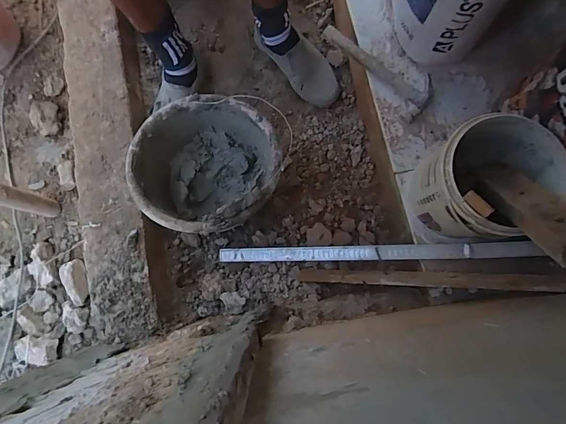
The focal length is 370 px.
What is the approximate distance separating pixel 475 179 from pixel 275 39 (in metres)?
0.518

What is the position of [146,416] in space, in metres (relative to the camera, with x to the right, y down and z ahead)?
(-0.117, 0.174, 0.324)

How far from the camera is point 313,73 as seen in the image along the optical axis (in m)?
0.878

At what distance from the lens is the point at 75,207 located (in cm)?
87.0

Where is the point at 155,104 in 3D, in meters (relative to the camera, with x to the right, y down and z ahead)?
(-0.310, -0.261, 0.884)

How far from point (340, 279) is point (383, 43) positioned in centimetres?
50.8

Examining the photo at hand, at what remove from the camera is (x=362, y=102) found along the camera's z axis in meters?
0.856

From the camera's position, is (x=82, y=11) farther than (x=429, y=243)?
Yes

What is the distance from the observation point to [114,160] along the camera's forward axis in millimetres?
785

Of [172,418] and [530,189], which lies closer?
[172,418]

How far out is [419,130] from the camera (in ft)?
2.568

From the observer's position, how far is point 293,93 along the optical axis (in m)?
0.904

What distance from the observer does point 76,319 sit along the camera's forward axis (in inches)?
30.71

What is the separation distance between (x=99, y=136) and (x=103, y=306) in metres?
0.358

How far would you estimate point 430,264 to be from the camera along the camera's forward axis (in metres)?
0.727

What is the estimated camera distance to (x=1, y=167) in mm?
878

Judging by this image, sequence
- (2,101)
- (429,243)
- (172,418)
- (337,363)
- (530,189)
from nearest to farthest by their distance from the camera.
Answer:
(172,418) → (337,363) → (530,189) → (429,243) → (2,101)

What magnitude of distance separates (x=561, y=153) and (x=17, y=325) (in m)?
1.070

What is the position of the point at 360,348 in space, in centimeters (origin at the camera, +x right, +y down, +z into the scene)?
(10.3, 18.2, 51.6)

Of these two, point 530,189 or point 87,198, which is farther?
point 87,198

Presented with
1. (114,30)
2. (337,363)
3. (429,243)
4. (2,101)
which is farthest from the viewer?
(2,101)

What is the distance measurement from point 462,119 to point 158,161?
0.635 m

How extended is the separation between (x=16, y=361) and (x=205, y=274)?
43.1 cm
